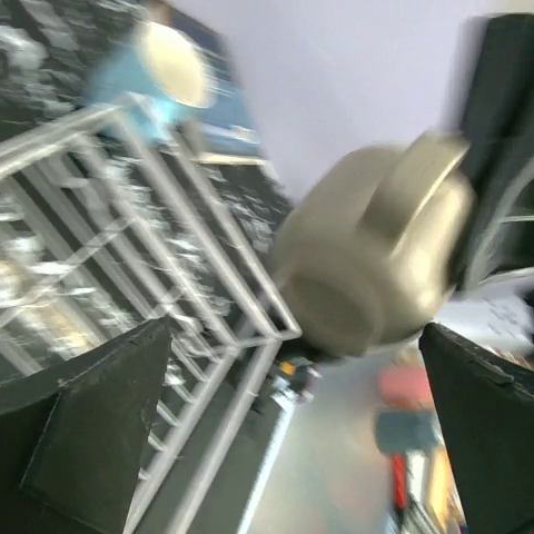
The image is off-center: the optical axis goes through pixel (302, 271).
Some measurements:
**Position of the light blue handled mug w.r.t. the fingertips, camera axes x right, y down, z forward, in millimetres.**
(-130, -211, 253)

